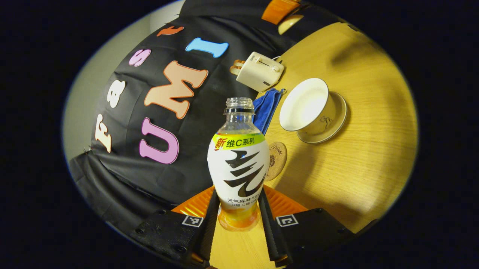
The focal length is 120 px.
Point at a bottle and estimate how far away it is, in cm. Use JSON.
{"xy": [238, 150], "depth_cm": 8.2}
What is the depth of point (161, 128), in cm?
57.1
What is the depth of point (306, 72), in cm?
22.5
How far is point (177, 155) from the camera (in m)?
0.597
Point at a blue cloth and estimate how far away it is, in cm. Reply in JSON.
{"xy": [265, 104], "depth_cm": 31.4}
